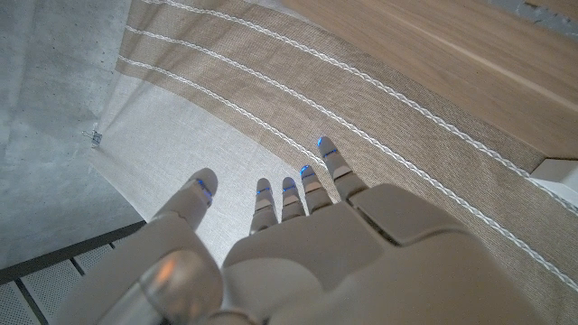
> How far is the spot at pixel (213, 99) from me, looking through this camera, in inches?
24.9
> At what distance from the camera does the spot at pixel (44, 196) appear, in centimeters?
90.9
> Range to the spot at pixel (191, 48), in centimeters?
65.0
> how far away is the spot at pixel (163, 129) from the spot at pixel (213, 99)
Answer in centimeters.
23.5
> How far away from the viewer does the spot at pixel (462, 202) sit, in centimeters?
44.3
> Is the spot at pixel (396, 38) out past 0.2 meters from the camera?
yes
